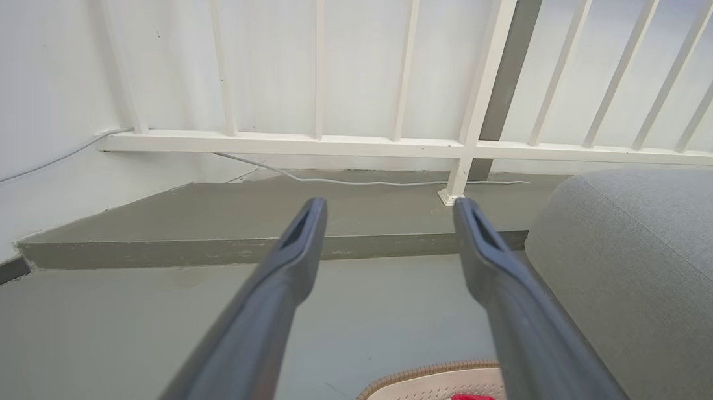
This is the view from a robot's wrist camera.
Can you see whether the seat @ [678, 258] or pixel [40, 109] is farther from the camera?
pixel [40, 109]
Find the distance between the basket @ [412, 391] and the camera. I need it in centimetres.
44.2 cm
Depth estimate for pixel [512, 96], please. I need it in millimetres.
931 mm
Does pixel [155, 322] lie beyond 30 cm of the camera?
yes
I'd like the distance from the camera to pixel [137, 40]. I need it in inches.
25.4 in
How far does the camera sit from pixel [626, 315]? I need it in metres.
0.441 m
